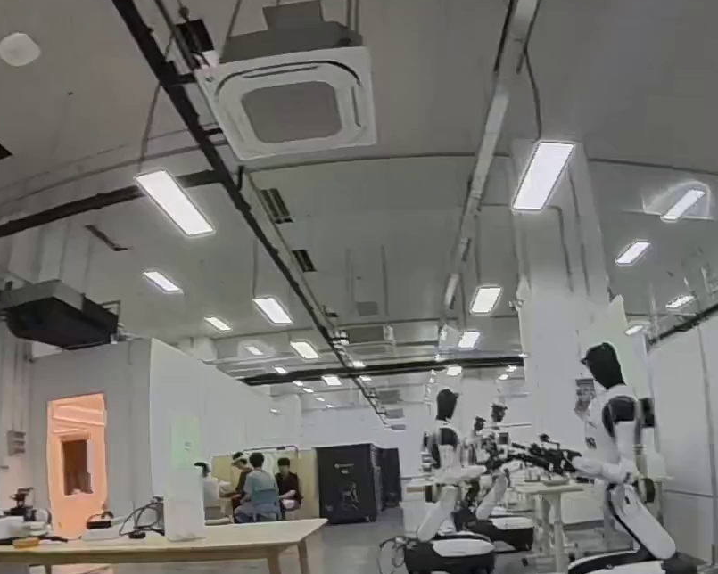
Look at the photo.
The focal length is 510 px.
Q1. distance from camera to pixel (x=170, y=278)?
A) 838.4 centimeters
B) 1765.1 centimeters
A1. A

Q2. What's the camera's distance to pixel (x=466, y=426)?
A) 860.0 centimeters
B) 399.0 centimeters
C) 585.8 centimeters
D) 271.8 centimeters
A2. B

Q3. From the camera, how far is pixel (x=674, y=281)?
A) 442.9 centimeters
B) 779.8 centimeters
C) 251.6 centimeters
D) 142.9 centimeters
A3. B

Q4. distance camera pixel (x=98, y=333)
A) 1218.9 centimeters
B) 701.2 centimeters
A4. B

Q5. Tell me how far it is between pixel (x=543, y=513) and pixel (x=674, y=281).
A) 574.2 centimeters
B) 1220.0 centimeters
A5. A

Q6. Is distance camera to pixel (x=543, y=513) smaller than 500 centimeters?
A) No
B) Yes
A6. B

